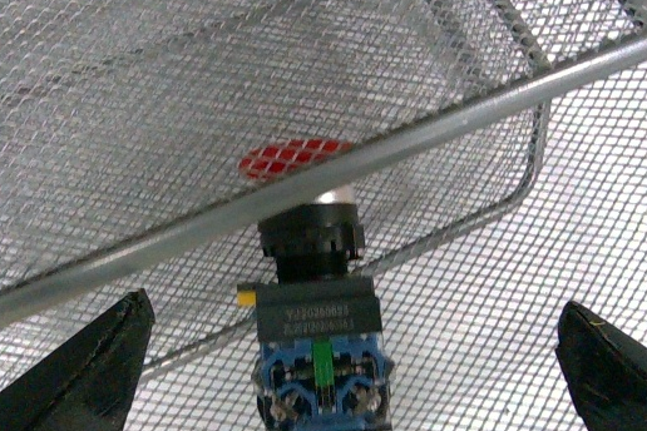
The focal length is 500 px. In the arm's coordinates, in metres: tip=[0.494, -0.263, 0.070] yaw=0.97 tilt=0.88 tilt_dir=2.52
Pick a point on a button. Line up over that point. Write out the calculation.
Button: pixel (321, 353)
Where the gripper would land: (331, 314)
Gap right in the image ≈ -0.003 m
Gap up in the image ≈ -0.010 m
Image right, in the arm's axes = (cos(yaw), sin(yaw)) = (cos(0.97), sin(0.97)) = (0.565, 0.825)
Image up, in the arm's axes = (-sin(yaw), cos(yaw)) = (-0.825, 0.565)
Move = gap right * image right + gap up * image up = -0.003 * (0.565, 0.825) + (-0.010) * (-0.825, 0.565) = (0.007, -0.008) m
Goal = tip + move = (0.494, -0.263) + (0.007, -0.008) = (0.501, -0.271) m
Length of the move = sqrt(0.007^2 + (-0.008)^2) = 0.011 m
Lined up to begin with (within 0.02 m)? 0.011 < 0.02, so yes
